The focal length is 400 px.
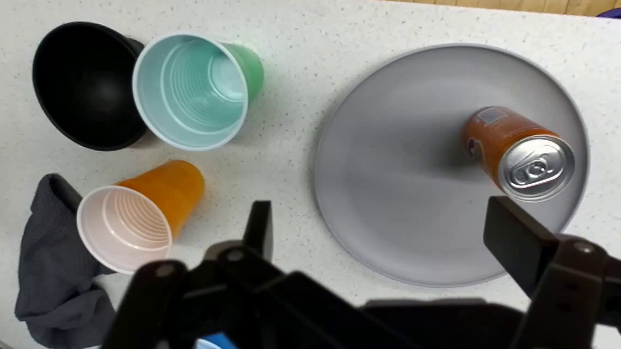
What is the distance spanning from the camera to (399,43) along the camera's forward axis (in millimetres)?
379

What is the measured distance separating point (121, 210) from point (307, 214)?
7.88 inches

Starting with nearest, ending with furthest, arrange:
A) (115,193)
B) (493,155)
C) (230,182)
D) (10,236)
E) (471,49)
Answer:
(493,155)
(471,49)
(115,193)
(230,182)
(10,236)

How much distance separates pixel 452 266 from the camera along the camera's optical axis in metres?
0.45

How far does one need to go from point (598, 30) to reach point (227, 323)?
1.325 ft

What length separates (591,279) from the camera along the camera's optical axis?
9.3cm

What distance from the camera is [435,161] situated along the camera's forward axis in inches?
16.29

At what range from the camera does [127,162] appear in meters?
0.47

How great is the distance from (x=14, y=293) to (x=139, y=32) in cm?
44.5

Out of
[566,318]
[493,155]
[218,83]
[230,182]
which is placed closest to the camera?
[566,318]

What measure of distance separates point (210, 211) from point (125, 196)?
0.10 m

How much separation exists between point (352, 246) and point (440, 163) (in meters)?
0.14

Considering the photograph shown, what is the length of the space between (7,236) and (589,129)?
71.2 cm

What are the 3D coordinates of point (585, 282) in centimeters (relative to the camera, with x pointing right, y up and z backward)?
(6.2, -2.4, -9.1)

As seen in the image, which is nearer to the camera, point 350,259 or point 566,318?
point 566,318

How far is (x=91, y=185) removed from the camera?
1.604 feet

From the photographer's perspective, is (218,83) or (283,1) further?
(218,83)

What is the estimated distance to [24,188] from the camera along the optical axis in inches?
19.90

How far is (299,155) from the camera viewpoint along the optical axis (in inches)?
17.18

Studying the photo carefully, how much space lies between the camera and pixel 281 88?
411 mm

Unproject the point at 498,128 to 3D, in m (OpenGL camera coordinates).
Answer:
(0.153, 0.038, -0.326)

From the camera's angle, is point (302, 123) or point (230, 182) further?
point (230, 182)

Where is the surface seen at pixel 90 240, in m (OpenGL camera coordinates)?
(-0.209, -0.062, -0.375)
